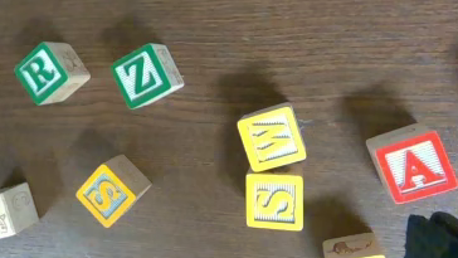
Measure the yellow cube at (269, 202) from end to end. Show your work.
Actual size ≈ 3.0 cm
Edges: (247, 202), (302, 202)
Size in pixels = 302 - 247 = 55 px
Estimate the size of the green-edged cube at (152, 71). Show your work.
Actual size ≈ 3.5 cm
Edges: (121, 87), (173, 61)
Size in pixels = sqrt((173 - 121)^2 + (87 - 61)^2) = 58 px
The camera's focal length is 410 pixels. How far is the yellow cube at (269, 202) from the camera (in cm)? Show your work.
Distance from the camera = focal length * actual size / size in pixels = 410 * 3.0 / 55 = 22.4 cm
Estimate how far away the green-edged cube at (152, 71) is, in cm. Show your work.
Distance from the camera = focal length * actual size / size in pixels = 410 * 3.5 / 58 = 24.7 cm
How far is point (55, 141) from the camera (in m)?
0.296
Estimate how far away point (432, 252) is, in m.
0.079
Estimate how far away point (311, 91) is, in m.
0.244
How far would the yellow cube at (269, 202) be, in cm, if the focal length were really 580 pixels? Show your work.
Distance from the camera = focal length * actual size / size in pixels = 580 * 3.0 / 55 = 31.6 cm
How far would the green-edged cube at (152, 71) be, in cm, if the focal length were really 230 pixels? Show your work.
Distance from the camera = focal length * actual size / size in pixels = 230 * 3.5 / 58 = 13.9 cm
